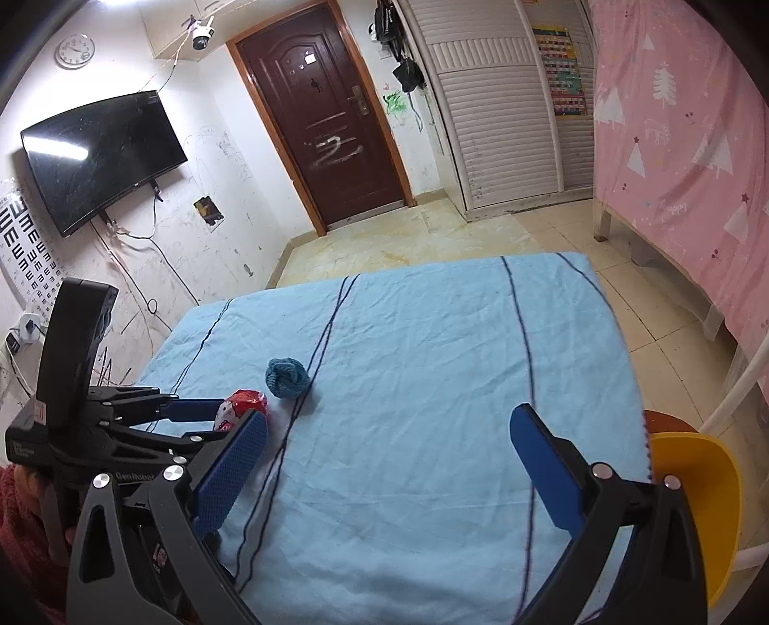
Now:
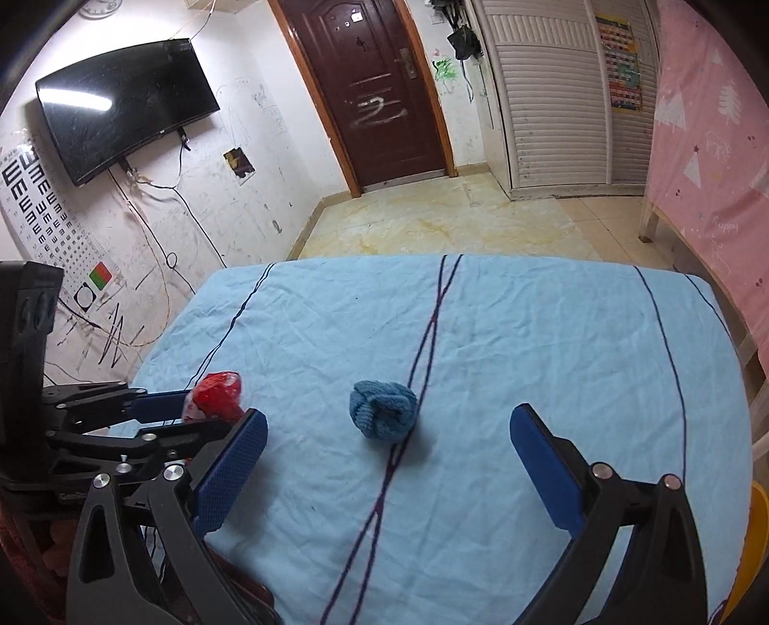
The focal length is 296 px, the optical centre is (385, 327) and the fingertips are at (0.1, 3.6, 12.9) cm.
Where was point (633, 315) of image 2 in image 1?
[488, 294]
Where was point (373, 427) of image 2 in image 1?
[276, 387]
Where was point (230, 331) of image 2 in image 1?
[200, 351]
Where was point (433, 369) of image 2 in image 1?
[325, 354]
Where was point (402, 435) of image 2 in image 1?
[296, 392]
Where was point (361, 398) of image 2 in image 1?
[270, 370]
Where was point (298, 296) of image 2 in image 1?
[247, 319]
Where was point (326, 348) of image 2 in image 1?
[262, 351]
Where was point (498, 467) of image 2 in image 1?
[360, 410]
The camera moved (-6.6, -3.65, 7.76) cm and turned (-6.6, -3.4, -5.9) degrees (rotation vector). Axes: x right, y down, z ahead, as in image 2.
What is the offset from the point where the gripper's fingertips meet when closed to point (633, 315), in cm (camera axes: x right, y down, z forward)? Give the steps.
Match in image 1: (488, 294)
Lens distortion: too large to triangulate
Depth by eye ≈ 14.8 cm
Right of the camera ≈ 16.9 cm
Down from the camera ≈ -0.9 cm
From the fingertips = (right, down, depth) − fingertips = (16.9, -0.9, 14.8) − (0.1, 3.6, 12.9) = (16.8, -4.5, 1.9) cm
Is that point where the fingertips would close? no
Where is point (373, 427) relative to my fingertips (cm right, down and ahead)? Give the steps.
Match in image 1: (276, 387)
Lens distortion: small
Without the rotation = (276, 387) rotated by (6.6, 3.4, 5.9) degrees = (293, 341)
Shift in y = 341 − 427 = -86 px
Pixels from centre = 341 − 327 = 14 px
Depth = (focal length × move down − pixels from centre × move ahead) / shift = (296 × (-3.65) − 14 × 7.76) / (-86) = (-1080.4 − 108.64) / (-86) = -1189.04 / (-86) = 13.8 cm
Right of the camera = (x − centre x) × depth / focal length = (373 − 385) × 13.8 / 296 = -0.6 cm
Down from the camera = (y − centre y) × depth / focal length = (427 − 327) × 13.8 / 296 = 4.7 cm
From the fingertips = (right, down, depth) − fingertips = (-0.6, 4.7, 13.8) − (0.1, 3.6, 12.9) = (-0.7, 1.1, 0.9) cm
Is that point where the fingertips would close? maybe
